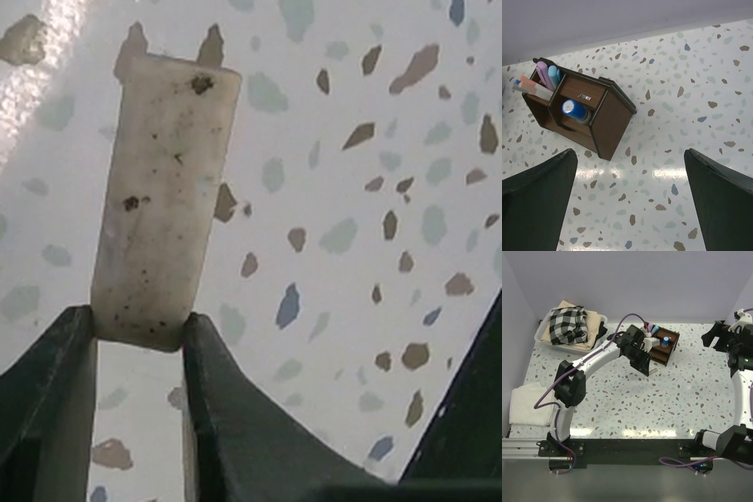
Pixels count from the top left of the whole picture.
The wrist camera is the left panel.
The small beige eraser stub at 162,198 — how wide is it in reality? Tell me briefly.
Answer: I'd say 0.020 metres.
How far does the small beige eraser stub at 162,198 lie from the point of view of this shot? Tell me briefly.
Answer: 0.133 metres, roughly.
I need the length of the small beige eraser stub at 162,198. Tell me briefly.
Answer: Best guess, 0.054 metres.
